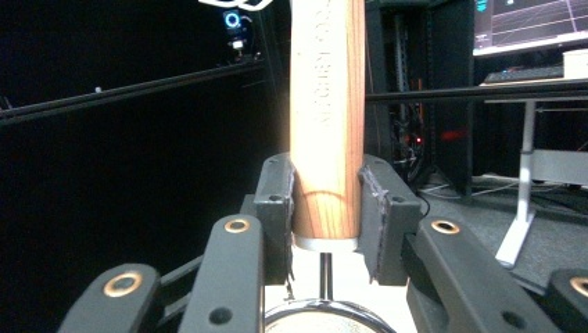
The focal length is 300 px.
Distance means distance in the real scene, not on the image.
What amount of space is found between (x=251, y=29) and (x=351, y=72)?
1.45m

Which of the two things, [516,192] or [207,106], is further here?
[516,192]

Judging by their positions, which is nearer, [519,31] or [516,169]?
[519,31]

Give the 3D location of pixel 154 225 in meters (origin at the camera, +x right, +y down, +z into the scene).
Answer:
(-0.550, 0.232, 1.196)

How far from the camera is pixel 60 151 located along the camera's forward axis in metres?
0.95

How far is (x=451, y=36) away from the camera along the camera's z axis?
140.5 centimetres

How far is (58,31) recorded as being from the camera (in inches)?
36.99

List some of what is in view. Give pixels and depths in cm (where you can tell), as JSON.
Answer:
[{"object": "metal ring", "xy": [319, 314]}, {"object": "monitor", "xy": [530, 21], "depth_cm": 115.3}, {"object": "wooden handle", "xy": [327, 104], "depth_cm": 9.5}]

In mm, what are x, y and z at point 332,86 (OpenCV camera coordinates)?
(12, -25, 95)

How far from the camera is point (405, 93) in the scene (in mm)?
1072

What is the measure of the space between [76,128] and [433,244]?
1185mm

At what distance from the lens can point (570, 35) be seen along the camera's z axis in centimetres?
108.6

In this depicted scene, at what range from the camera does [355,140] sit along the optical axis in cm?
9.8

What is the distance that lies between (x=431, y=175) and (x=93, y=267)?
198.9 cm

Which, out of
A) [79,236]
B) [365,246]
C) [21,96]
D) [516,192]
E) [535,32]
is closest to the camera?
[365,246]

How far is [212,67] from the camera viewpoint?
1.35 meters

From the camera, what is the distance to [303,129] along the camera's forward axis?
98mm

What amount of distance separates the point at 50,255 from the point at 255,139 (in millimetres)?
935
